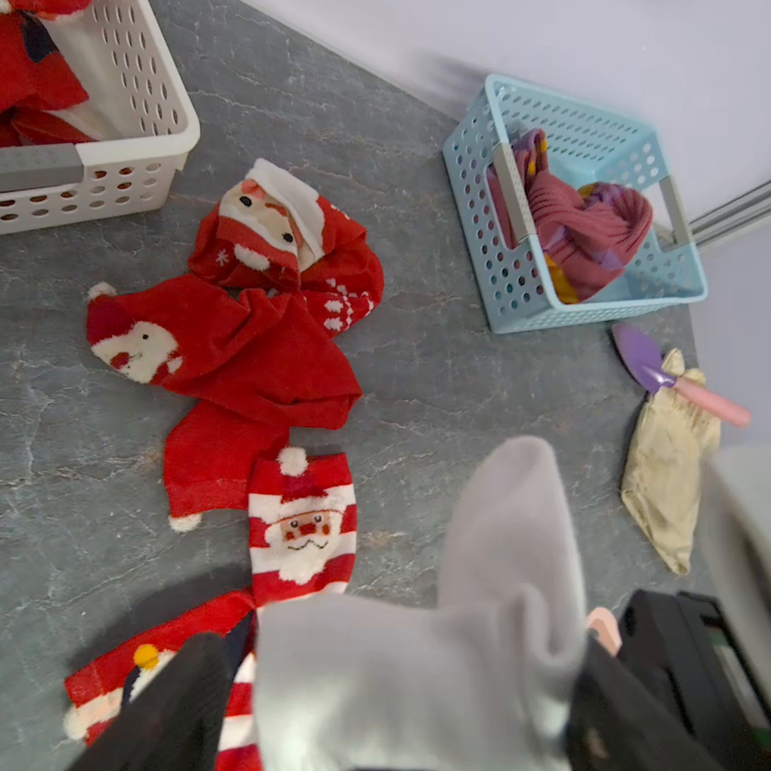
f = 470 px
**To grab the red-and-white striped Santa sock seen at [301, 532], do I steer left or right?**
Left, no doubt.

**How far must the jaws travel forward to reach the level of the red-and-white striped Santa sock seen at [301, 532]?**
Roughly 7.0in.

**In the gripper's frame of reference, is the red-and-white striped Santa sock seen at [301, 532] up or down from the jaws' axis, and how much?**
Shift 5.2in down.

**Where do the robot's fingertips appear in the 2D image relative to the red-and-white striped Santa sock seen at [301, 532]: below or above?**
The robot's fingertips appear below the red-and-white striped Santa sock seen at [301, 532] in the 2D image.

